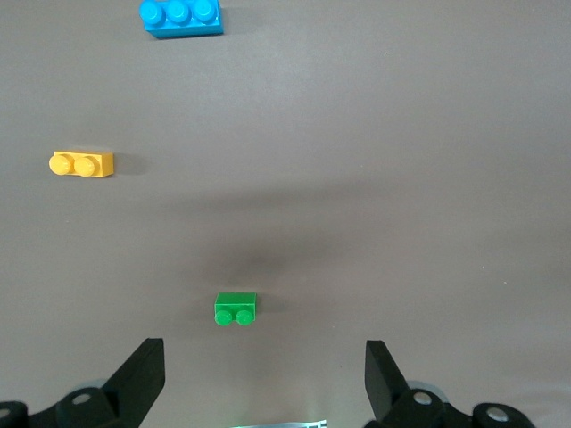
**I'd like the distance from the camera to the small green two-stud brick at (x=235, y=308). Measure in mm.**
547 millimetres

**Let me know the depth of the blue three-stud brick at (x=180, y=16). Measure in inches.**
16.3 inches

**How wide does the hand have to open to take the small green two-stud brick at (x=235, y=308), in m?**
0.066 metres

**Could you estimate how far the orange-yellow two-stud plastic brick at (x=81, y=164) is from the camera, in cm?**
45.3 centimetres

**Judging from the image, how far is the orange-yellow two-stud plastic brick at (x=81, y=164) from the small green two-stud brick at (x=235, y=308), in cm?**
30.2 centimetres

